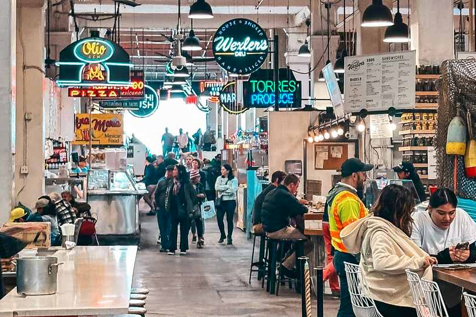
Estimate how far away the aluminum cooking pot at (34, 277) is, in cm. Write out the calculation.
Edges: (37, 253), (37, 296)
Physical span ≈ 27.2 cm
Span in pixels = 296 - 253 = 43 px
Focal length ≈ 1010 px
Distance from the camera = focal length · physical span / span in pixels = 1010 · 27.2 / 43 = 638.9 cm
